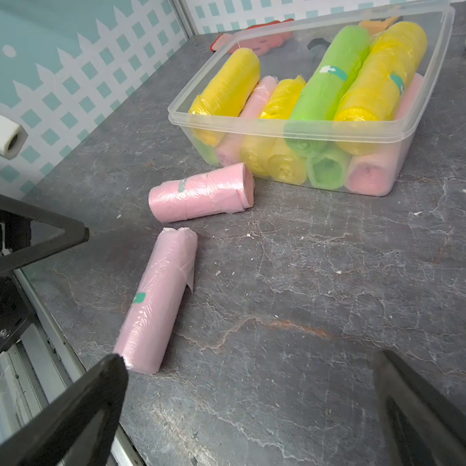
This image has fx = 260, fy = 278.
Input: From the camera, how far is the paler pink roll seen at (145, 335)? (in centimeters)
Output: 24.3 centimeters.
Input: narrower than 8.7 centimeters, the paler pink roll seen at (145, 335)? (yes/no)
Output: Yes.
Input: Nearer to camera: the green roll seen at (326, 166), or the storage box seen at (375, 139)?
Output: The storage box.
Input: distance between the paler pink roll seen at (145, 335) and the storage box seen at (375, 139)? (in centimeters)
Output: 25.8 centimeters.
